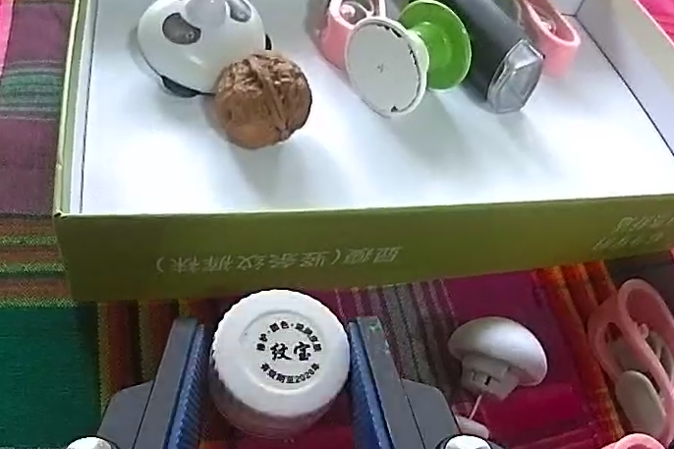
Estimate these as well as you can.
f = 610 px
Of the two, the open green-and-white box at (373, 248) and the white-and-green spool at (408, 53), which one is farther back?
The white-and-green spool.
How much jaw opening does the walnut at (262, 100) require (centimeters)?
Around 2.9 cm.
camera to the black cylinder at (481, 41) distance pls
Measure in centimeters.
Around 20.8 cm.
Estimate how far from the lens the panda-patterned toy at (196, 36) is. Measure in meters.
Around 0.189 m.
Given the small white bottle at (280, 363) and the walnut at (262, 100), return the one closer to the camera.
The small white bottle.
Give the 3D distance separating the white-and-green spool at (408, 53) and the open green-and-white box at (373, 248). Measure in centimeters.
Around 7.1 cm.
